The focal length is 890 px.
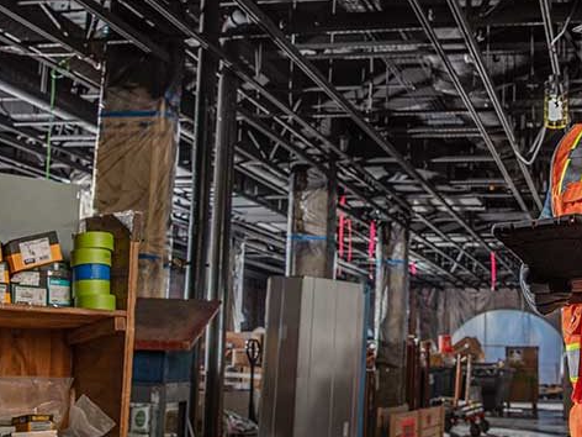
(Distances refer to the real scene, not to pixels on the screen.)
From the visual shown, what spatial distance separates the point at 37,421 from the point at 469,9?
4058mm

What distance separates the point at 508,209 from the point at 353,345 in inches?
306

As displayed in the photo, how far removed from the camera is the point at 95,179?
631 centimetres

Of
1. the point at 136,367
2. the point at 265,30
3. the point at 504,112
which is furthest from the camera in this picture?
the point at 504,112

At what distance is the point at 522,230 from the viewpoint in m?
1.21

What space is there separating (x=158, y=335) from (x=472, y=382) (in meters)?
10.9

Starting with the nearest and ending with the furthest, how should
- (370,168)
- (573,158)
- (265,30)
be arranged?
(573,158), (265,30), (370,168)

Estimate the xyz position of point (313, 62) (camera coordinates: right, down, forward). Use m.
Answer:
(0.22, -1.42, 8.19)

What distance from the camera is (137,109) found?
21.2 ft

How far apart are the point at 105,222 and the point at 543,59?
5.47 m

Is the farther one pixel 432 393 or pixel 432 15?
pixel 432 393

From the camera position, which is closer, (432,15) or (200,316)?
(200,316)

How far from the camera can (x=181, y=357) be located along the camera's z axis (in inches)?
201

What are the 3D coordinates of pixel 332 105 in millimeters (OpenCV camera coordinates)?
(434, -1152, 9137)

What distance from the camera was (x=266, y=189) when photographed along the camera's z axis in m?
13.4

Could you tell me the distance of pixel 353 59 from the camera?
8343 mm

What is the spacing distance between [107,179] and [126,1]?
3.88 ft

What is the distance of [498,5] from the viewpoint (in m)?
5.98

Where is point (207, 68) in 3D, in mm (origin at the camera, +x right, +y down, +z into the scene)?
(-608, -1126, 6852)

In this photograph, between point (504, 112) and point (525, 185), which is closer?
point (504, 112)

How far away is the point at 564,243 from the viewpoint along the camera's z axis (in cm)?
118

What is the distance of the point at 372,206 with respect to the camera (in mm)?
12770

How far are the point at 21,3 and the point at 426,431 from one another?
5165 mm
